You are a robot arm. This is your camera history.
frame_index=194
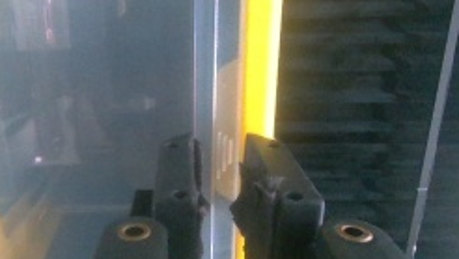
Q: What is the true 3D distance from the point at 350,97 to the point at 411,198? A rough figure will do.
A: 2 feet
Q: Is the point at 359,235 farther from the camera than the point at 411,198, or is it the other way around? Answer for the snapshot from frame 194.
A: The point at 411,198
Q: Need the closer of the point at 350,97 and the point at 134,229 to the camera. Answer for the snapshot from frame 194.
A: The point at 134,229
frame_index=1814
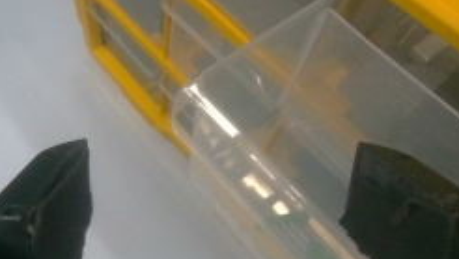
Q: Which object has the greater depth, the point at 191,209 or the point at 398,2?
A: The point at 191,209
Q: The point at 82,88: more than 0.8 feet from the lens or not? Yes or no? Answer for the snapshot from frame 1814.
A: Yes
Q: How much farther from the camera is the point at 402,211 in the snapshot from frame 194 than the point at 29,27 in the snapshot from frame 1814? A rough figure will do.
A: 6 feet
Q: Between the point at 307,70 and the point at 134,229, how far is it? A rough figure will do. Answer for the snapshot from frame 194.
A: 6 feet
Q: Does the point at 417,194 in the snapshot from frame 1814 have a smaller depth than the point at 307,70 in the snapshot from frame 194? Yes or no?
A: Yes
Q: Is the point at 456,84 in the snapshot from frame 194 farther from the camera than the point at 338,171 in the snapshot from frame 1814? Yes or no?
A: Yes
